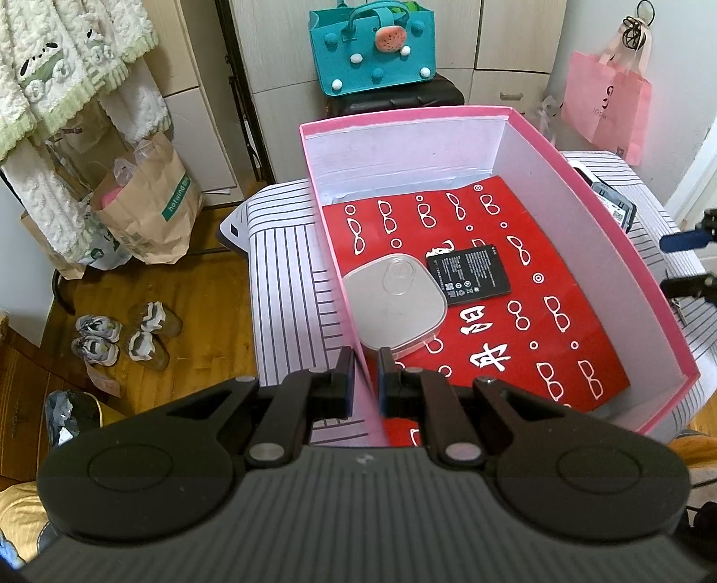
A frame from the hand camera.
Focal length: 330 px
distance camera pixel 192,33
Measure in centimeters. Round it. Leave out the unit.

72

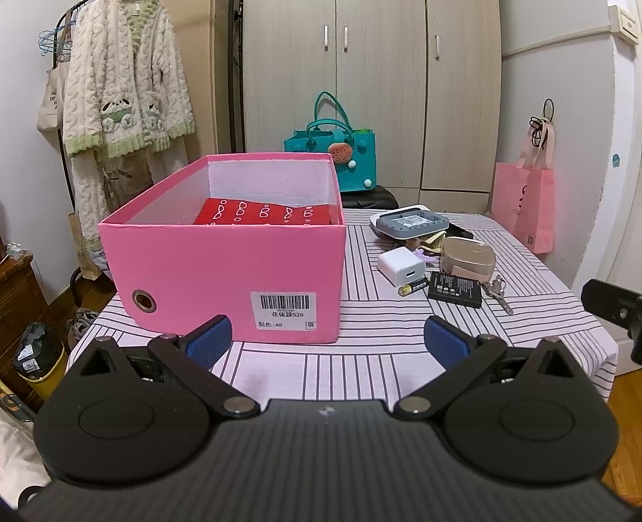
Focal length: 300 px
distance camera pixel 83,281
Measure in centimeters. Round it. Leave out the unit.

131

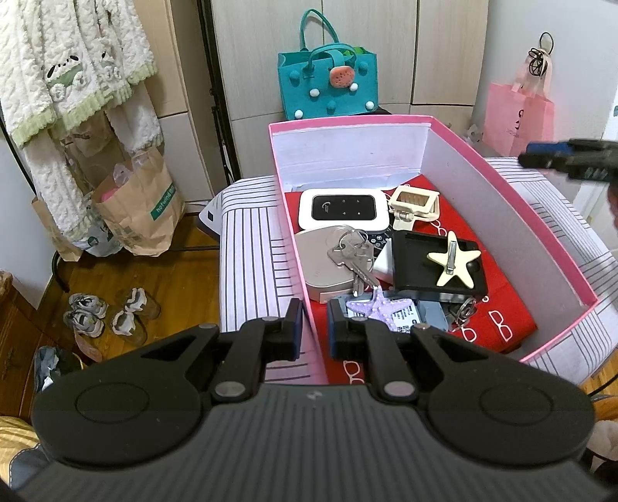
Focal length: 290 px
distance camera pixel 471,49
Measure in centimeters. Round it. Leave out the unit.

86

